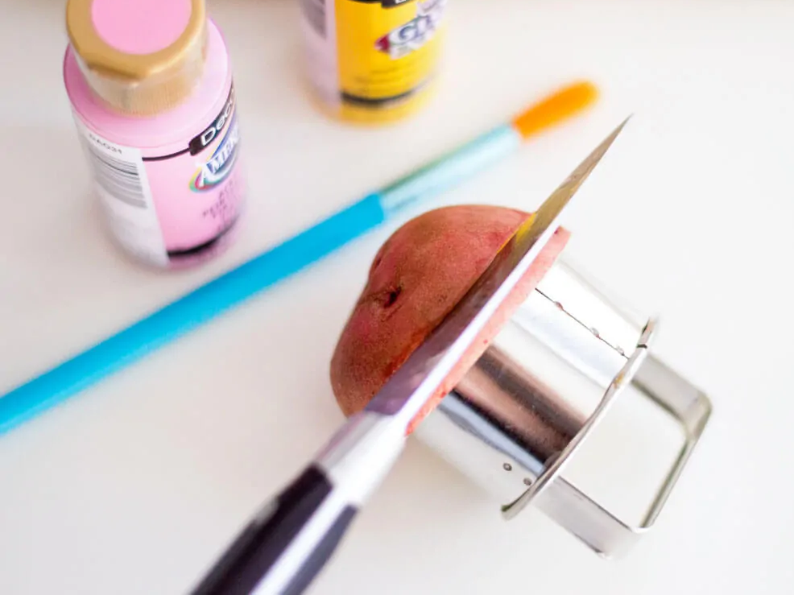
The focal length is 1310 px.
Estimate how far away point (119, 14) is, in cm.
23.0
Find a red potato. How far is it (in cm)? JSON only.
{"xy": [426, 295], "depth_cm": 23.8}
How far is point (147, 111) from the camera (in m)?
0.237
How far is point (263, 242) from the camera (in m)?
0.290
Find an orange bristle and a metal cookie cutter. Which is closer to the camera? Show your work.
Orange bristle: pixel (556, 108), depth ≈ 30.2 cm
Metal cookie cutter: pixel (560, 406), depth ≈ 24.8 cm
Comparison: 24.8 < 30.2
Closer to the camera: metal cookie cutter
